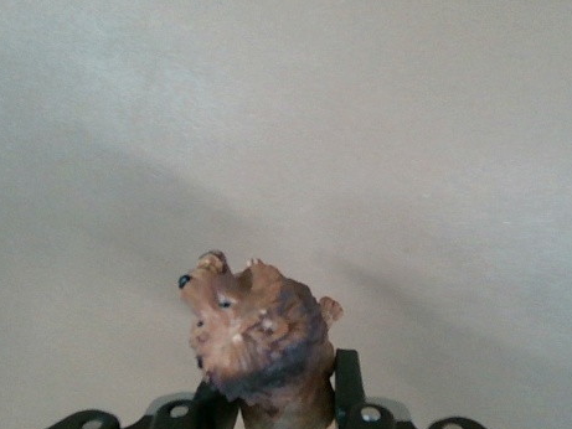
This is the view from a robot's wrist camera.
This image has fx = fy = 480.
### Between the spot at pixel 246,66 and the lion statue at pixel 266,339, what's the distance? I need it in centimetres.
Looks like 19.1cm.

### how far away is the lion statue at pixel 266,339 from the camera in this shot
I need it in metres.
I'd say 0.118m.

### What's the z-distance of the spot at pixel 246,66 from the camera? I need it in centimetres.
About 27.1cm.

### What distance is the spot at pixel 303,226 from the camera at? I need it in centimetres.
27.6cm, roughly.

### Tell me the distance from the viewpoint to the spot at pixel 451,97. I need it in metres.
The spot at pixel 451,97 sits about 0.259m away.

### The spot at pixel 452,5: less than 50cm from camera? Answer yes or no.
Yes

